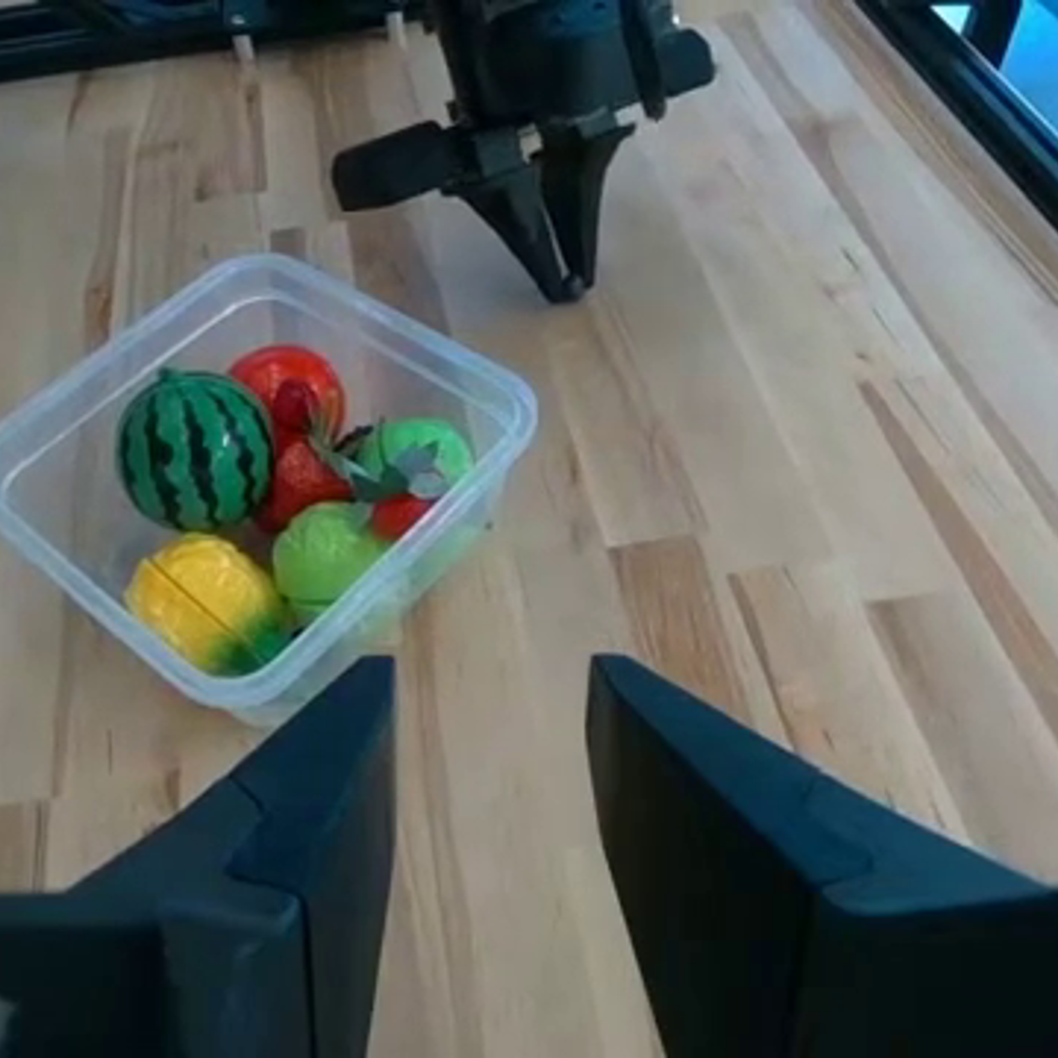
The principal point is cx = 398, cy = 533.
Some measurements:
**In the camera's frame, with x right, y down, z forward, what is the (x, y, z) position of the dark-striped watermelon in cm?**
(-8.6, -3.5, 36.9)

